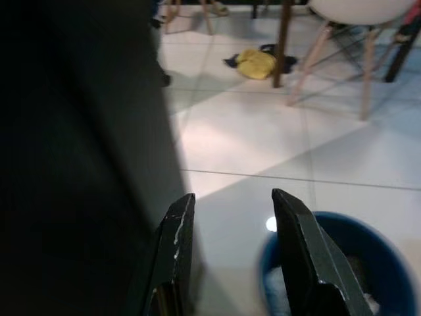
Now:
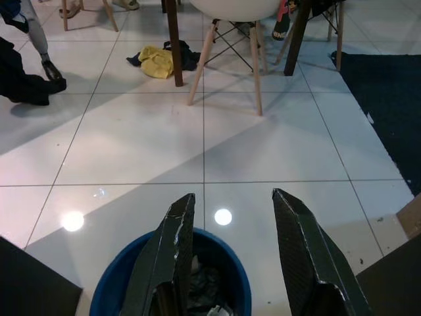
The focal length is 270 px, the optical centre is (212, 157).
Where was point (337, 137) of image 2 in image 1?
out of view
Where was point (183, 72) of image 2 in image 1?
[281, 75]
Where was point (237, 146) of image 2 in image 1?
[341, 148]
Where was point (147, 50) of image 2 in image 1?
[247, 52]
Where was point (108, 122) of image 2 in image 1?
[212, 116]
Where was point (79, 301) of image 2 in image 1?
[205, 274]
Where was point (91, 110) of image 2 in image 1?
[196, 105]
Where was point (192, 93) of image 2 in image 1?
[292, 94]
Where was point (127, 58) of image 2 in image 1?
[224, 60]
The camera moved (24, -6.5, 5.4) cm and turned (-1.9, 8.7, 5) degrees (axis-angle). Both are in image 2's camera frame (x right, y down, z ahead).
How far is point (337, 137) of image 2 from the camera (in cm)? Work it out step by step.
Match in image 1: out of view, so can't triangulate
Depth ≈ 113.1 cm
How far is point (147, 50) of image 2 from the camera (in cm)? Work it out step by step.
Match in image 1: (247, 52)
Lens distortion: small
With the camera's turn undone = (247, 52) rotated by (1.9, -8.7, -5) degrees = (196, 41)
Disparity in x = 196 - 147 = 49 px
Pixels from centre = 196 - 212 = -16 px
Depth = (focal length · move right - pixels from centre · move ahead) / disparity = (270 · 24 - (-16) · 5.4) / 49 = (6480 - (-86.4)) / 49 = 6566.4 / 49 = 134.0 cm
